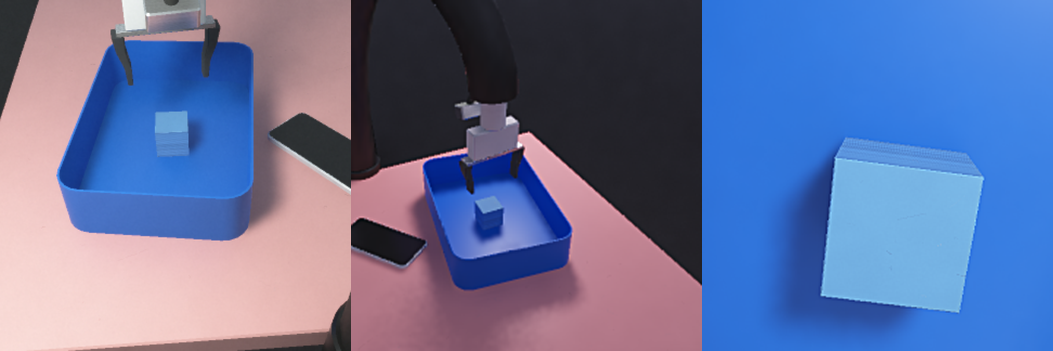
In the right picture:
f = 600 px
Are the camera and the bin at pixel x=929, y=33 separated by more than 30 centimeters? no
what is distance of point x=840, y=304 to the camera Point x=840, y=304 sits about 21.3 centimeters away.
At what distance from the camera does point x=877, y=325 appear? It's about 21.5 centimeters away.
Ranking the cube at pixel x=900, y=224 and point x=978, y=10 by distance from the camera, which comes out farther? point x=978, y=10
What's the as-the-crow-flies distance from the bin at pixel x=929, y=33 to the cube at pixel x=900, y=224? approx 6.6 centimeters
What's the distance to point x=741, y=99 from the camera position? About 20.0 centimeters from the camera.
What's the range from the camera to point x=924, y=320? The camera is 21.4 centimeters from point x=924, y=320.
